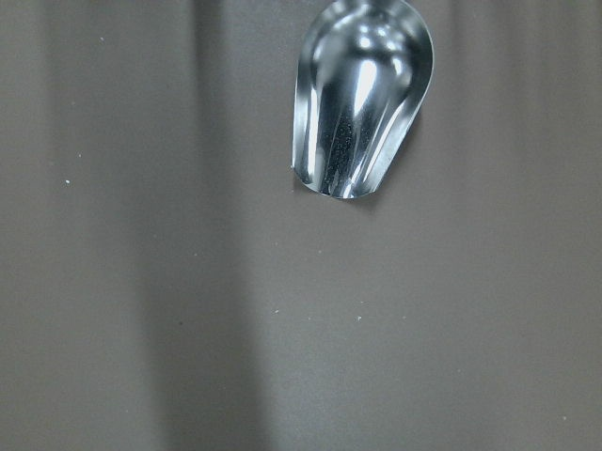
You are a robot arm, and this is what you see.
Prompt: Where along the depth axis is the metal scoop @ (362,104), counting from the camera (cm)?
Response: Approx. 32.7 cm.

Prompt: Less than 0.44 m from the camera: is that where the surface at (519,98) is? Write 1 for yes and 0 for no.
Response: 1

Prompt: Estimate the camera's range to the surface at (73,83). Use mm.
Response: Approx. 350 mm.

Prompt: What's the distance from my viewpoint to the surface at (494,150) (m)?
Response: Approx. 0.352 m.

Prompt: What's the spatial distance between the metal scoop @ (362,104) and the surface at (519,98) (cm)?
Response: Approx. 13.3 cm.

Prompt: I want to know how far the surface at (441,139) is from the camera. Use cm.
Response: Approx. 35.2 cm.

